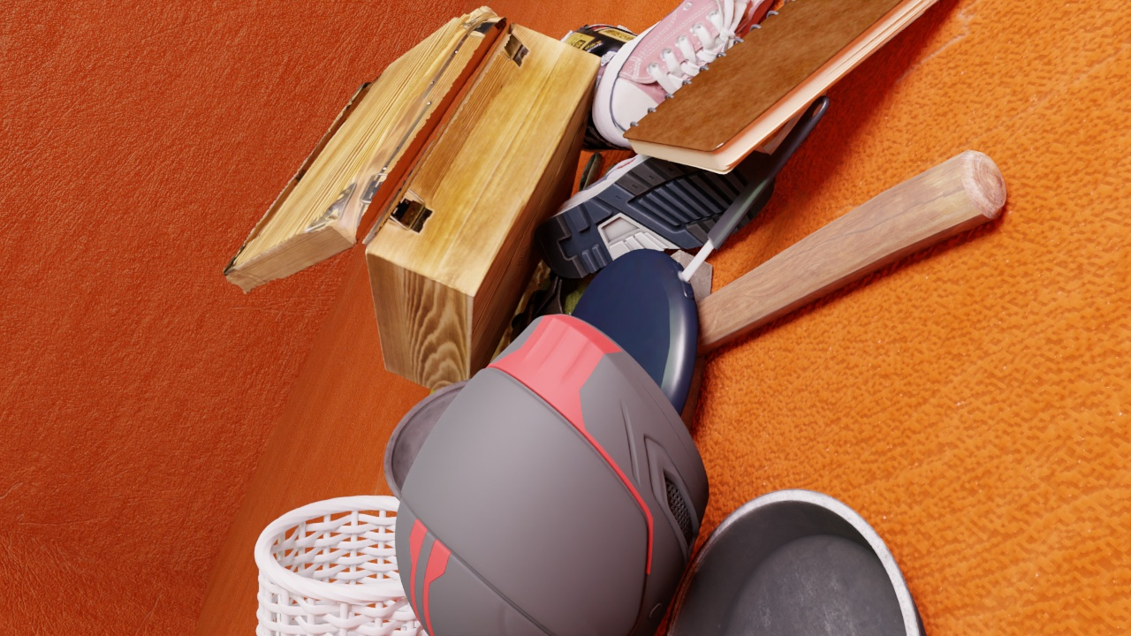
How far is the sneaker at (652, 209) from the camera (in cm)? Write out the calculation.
Edges: (537, 230), (763, 172)
Real span across the line of sight ≈ 20.3 cm
Span in the image = √((763 − 537)² + (230 − 172)²) = 233 px
Focal length ≈ 810 px
Distance = focal length × real span ÷ span in the image = 810 × 20.3 ÷ 233 = 70.6 cm
